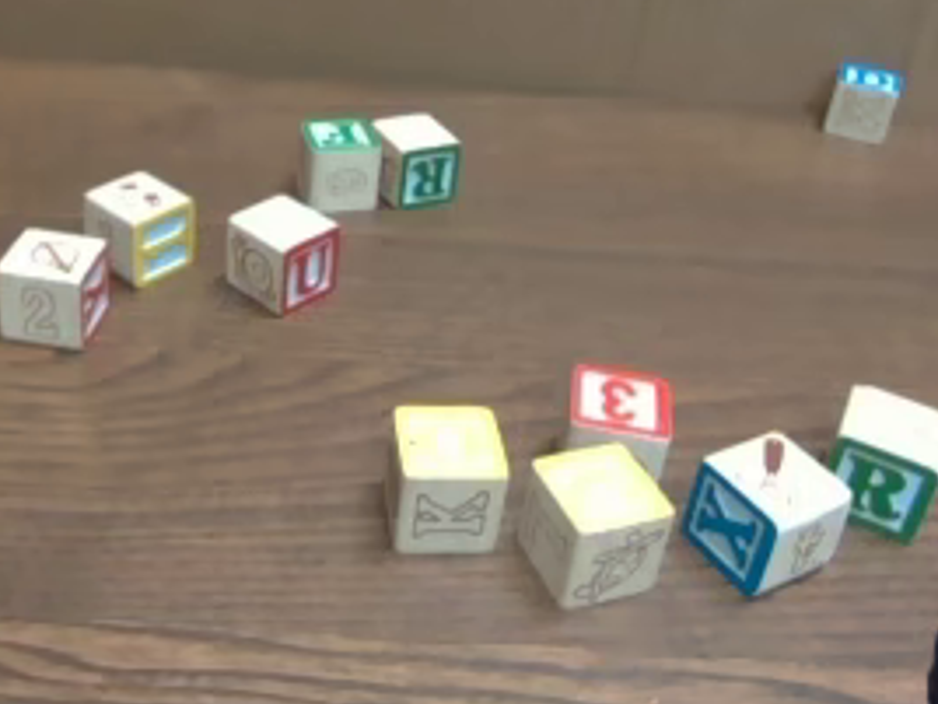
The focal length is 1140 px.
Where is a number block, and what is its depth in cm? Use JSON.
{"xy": [764, 523], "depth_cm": 31.1}
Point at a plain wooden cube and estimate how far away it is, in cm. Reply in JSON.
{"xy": [446, 471], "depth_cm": 31.6}
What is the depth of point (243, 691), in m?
0.284
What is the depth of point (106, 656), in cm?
29.1
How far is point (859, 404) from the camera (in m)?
0.355
